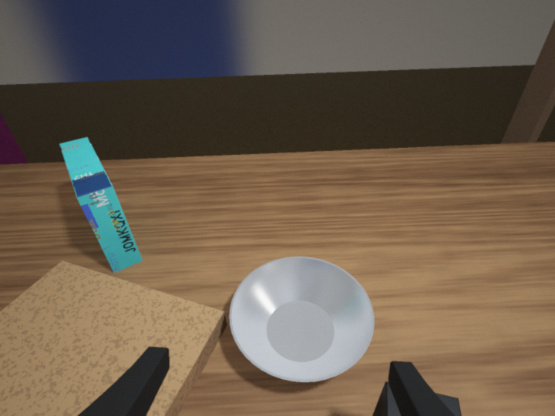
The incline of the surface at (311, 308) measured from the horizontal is 0 degrees.
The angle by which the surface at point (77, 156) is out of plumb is 90 degrees.
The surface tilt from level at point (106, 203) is 90 degrees.
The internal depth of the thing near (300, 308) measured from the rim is 1.2 in.
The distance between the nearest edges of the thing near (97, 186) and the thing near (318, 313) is 5.6 in.
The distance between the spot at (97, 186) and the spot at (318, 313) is 9.8 in.
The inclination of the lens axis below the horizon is 37 degrees.
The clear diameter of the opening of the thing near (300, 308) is 4.7 in.
